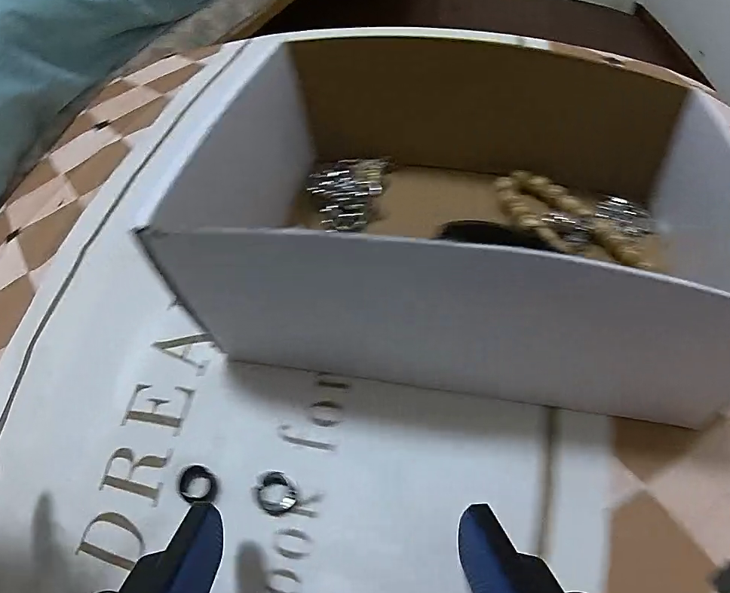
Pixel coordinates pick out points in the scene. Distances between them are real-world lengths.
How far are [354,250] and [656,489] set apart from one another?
123mm

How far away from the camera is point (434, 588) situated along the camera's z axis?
113 mm

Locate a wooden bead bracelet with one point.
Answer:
[532, 201]

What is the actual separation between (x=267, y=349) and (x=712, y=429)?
165 mm

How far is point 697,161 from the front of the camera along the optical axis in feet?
0.478

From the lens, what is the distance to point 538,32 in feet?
4.607

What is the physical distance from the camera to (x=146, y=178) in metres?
0.247

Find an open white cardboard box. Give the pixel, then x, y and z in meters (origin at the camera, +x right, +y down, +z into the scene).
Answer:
[464, 325], at (0.025, 0.007, 0.116)

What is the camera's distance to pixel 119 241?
0.709 feet

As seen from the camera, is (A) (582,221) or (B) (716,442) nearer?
(B) (716,442)

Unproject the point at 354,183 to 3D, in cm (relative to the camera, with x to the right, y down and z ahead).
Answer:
(-0.4, -5.1, 20.5)

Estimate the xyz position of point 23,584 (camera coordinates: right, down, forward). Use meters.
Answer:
(-0.130, 0.101, 0.114)

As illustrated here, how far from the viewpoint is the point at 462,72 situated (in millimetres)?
175

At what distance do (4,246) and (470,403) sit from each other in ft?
0.964

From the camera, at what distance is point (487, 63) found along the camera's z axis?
6.65 inches

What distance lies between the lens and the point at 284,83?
7.17 inches

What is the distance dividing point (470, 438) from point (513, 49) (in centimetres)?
14.9

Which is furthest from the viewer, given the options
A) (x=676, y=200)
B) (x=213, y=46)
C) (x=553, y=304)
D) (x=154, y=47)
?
(x=154, y=47)

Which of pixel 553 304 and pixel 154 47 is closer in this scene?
pixel 553 304
